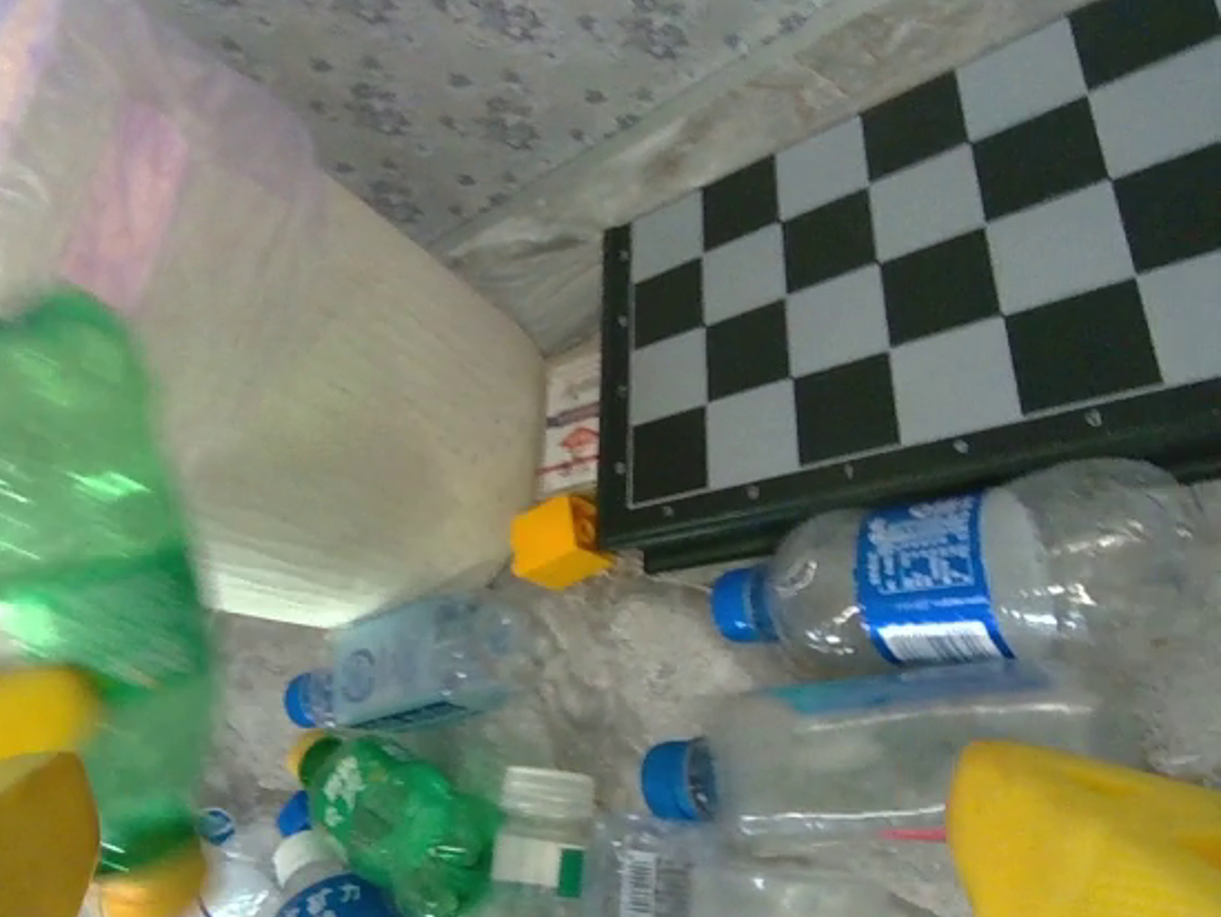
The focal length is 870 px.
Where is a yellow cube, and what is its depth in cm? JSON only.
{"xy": [551, 538], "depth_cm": 42.6}
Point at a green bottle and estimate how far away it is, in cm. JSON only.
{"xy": [418, 838], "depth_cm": 38.9}
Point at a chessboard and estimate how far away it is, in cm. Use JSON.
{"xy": [957, 294], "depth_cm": 31.7}
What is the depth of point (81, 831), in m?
0.092
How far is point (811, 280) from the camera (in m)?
0.362
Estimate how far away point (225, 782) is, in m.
0.596
